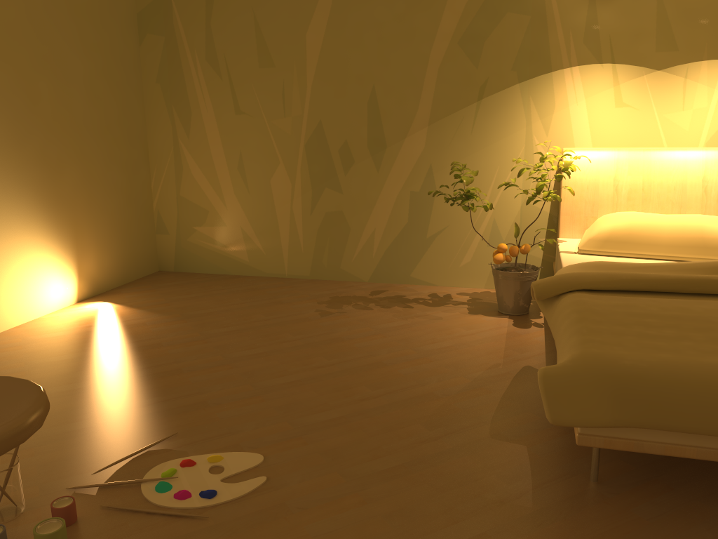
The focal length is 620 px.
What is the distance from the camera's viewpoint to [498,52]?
3.69 metres

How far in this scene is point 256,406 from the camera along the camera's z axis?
2361mm

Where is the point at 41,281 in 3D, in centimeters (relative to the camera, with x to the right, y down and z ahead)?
(-180, 7, 353)

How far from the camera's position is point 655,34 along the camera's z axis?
3.45m

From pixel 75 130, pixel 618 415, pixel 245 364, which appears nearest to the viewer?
pixel 618 415

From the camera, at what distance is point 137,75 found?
169 inches

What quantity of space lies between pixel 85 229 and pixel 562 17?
3117 millimetres

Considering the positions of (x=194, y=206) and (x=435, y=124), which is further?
(x=194, y=206)

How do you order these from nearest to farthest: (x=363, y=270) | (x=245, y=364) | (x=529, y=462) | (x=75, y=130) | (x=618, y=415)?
1. (x=618, y=415)
2. (x=529, y=462)
3. (x=245, y=364)
4. (x=75, y=130)
5. (x=363, y=270)

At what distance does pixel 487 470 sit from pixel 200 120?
10.7ft

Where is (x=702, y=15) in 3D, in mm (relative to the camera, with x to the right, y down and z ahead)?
(1866, -1375, 3374)

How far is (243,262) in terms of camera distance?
4444 millimetres

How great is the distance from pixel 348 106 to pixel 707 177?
2.13m

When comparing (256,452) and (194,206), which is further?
(194,206)

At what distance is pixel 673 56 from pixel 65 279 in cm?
372

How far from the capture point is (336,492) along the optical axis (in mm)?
1801

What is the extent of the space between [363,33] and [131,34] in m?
1.60

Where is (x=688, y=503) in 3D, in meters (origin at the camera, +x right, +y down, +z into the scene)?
(0.92, 0.65, 1.73)

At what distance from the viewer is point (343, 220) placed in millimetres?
4176

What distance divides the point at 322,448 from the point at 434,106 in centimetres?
248

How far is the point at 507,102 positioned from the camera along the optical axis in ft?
12.3

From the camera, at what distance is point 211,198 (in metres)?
4.40

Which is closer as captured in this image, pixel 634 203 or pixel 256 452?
pixel 256 452
